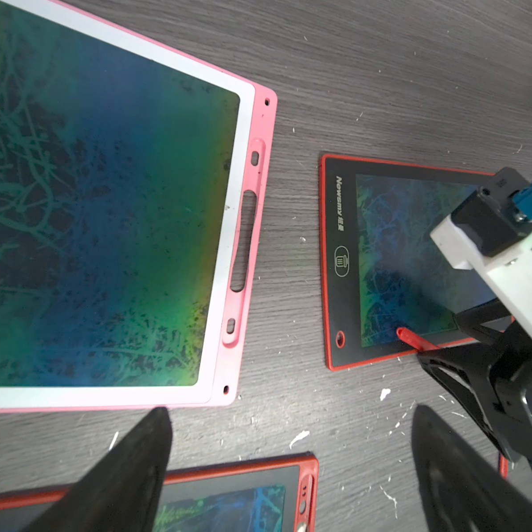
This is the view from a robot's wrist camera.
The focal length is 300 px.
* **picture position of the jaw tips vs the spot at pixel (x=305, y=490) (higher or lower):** higher
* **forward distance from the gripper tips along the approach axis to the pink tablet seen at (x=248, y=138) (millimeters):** 138
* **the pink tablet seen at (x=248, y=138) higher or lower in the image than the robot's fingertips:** higher
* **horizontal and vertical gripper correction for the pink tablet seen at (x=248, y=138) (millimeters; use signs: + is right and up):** -21, +67
